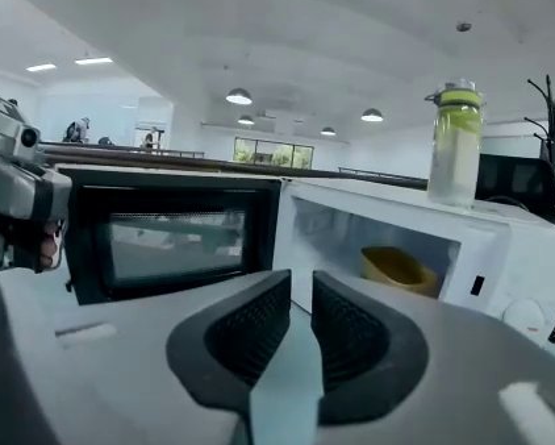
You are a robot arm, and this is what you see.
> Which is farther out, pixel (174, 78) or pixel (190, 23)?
pixel (174, 78)
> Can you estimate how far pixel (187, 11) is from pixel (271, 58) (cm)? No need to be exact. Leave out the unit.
219
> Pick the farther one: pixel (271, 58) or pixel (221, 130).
pixel (221, 130)
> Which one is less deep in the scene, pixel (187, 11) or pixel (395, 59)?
pixel (187, 11)
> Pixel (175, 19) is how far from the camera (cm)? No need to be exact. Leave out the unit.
239
